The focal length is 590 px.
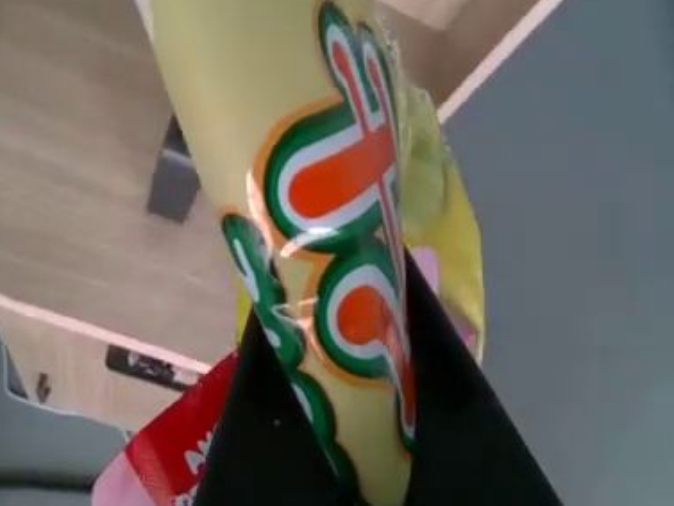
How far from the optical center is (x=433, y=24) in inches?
25.93

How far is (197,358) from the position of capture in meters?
0.461

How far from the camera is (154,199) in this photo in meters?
0.458

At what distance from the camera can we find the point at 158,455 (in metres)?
0.117

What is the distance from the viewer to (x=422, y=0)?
63.1cm
